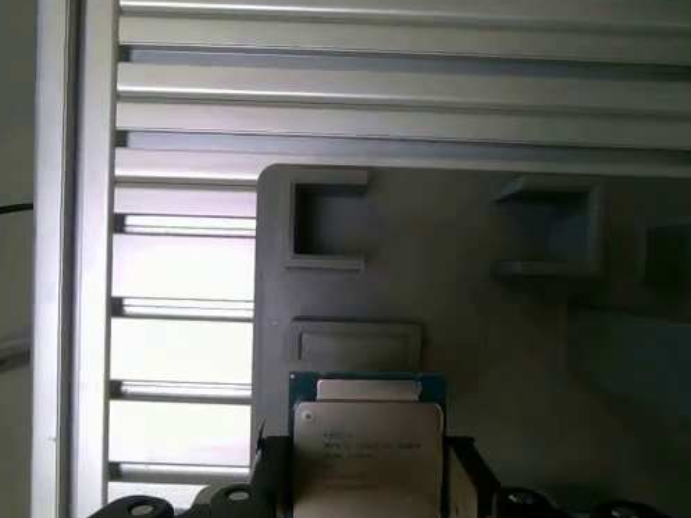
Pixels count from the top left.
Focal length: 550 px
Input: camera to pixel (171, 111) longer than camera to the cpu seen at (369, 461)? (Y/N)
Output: Y
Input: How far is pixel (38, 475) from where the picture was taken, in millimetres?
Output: about 249 millimetres
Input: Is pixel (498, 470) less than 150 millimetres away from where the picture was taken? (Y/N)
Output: N
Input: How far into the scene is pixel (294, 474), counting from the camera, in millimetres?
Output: about 151 millimetres
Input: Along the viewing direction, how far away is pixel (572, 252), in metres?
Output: about 0.233 metres
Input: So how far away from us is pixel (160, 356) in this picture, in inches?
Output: about 10.1 inches
